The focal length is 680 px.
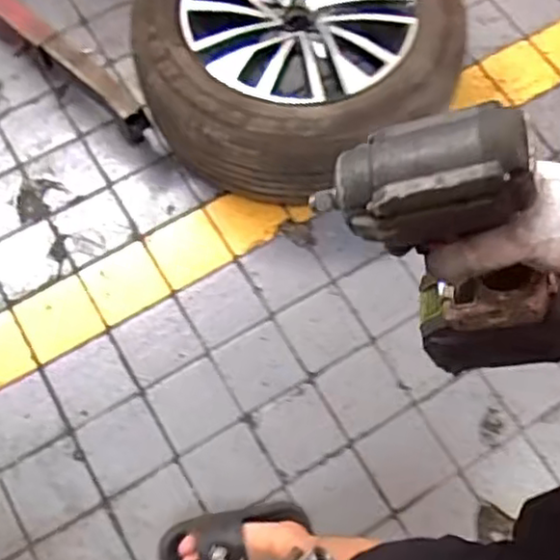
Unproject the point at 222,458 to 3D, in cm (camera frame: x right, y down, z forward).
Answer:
(-11.2, 34.6, 129.8)

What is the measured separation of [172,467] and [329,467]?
30.7 cm

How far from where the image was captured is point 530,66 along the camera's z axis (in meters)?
1.68

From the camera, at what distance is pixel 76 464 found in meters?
1.31

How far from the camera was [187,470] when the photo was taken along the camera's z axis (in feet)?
4.25

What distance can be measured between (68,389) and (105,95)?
25.58 inches

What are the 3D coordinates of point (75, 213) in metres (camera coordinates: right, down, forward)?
(-0.466, -0.151, 1.573)

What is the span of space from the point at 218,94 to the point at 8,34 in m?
0.78

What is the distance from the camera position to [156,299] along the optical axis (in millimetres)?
1488

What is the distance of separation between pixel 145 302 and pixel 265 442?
0.41 m

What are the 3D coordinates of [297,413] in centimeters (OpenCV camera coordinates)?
(3.5, 26.8, 133.8)

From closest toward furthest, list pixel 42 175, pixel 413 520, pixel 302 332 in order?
pixel 413 520 < pixel 302 332 < pixel 42 175

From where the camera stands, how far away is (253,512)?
1.24m

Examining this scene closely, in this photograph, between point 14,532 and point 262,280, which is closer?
point 14,532

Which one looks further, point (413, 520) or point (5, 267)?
point (5, 267)

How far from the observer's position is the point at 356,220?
414 millimetres

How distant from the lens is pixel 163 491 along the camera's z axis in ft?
4.25

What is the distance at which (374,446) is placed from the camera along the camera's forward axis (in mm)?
1307

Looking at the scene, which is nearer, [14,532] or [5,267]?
[14,532]

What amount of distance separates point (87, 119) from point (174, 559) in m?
1.08

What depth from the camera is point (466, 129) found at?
386mm

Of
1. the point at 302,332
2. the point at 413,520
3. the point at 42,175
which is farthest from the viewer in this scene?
the point at 42,175

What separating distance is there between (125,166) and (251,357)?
584mm
